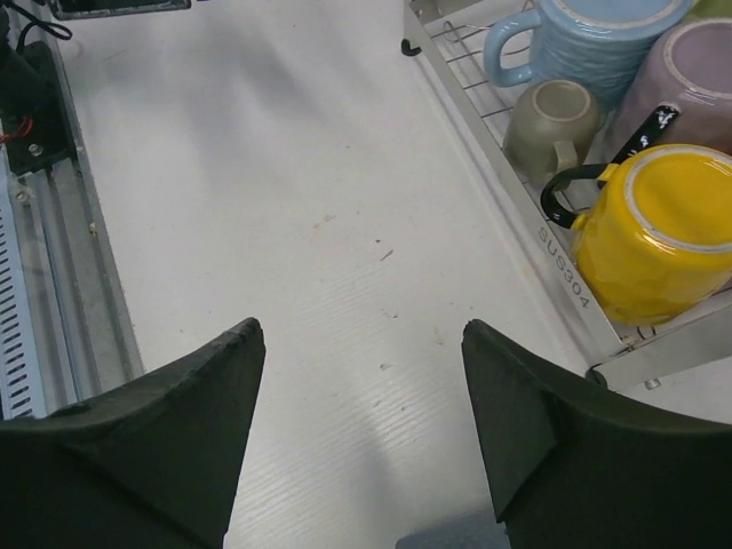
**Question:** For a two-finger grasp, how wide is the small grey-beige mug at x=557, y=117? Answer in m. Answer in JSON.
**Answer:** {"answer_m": 0.060}

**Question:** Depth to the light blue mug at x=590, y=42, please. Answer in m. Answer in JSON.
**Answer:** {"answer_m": 0.303}

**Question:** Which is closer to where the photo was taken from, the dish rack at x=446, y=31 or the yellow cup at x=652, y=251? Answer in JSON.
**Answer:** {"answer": "yellow cup"}

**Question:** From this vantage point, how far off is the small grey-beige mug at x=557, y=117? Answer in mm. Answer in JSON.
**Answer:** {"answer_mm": 309}

